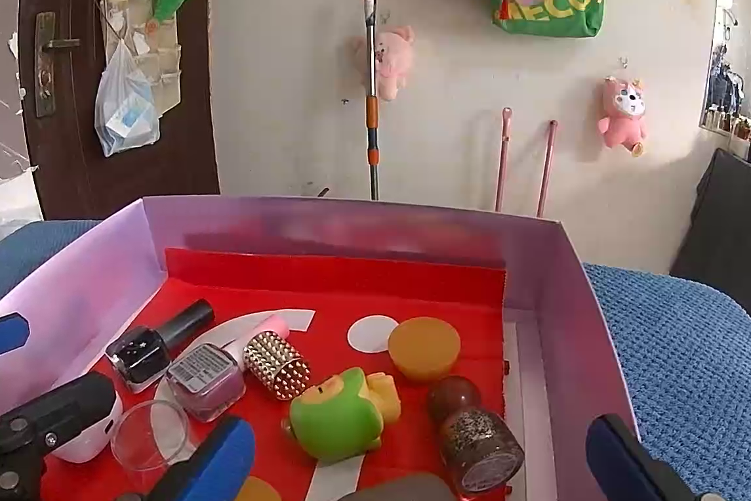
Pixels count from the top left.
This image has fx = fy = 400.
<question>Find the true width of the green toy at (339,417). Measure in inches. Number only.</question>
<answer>1.3</answer>
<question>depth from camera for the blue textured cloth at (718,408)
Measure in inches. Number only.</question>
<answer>7.5</answer>
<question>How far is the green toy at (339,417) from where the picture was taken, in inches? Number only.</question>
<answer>5.9</answer>
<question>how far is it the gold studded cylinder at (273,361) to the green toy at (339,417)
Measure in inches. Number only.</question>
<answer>2.3</answer>
